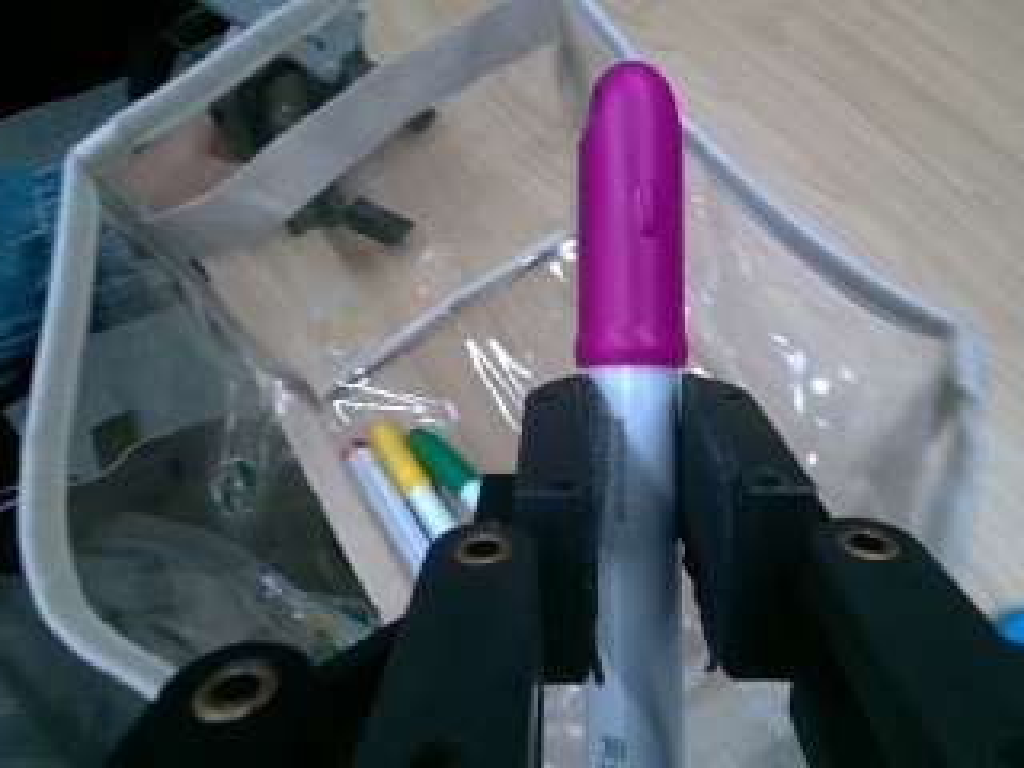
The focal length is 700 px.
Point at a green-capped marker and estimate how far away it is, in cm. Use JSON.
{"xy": [456, 475], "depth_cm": 35.4}
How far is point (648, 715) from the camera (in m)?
0.094
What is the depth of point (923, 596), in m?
0.064
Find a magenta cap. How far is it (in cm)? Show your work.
Location: (628, 321)
Edges: (580, 214), (680, 214)
Size in pixels = 680 - 580 = 100 px
Actual size ≈ 1.7 cm
Depth = focal length × actual size / size in pixels = 700 × 1.7 / 100 = 11.9 cm
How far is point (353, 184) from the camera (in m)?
0.468
